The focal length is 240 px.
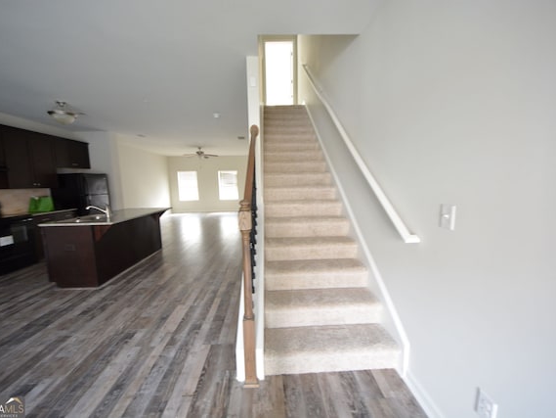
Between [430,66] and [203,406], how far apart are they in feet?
7.88

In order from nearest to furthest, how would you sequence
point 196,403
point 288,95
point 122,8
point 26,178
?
1. point 196,403
2. point 122,8
3. point 26,178
4. point 288,95

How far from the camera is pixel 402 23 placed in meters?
1.56

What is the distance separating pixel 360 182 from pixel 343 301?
109 centimetres

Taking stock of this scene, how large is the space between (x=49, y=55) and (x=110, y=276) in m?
2.77

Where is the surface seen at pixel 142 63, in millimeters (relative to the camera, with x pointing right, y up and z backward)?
(-1517, 1622, -2629)

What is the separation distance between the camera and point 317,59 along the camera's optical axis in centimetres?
391

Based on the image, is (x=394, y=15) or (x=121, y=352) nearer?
(x=394, y=15)

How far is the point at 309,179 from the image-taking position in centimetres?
316

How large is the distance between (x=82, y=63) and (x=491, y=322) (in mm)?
4029

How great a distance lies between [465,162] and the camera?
3.67 feet

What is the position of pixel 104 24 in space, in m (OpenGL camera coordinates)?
(-1.45, 1.53, -1.96)

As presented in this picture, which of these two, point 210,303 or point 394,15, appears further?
point 210,303

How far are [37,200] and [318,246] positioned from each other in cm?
575

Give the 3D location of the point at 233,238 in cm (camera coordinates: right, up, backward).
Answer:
(-112, -74, -588)

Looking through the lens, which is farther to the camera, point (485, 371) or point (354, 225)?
point (354, 225)

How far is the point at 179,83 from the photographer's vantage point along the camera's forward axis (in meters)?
3.22

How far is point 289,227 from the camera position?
257cm

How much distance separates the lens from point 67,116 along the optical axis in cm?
331

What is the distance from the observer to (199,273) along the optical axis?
3.66m

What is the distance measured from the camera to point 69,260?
317cm

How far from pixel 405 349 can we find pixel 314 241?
3.73 ft

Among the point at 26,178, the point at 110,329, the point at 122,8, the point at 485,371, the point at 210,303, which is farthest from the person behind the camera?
the point at 26,178
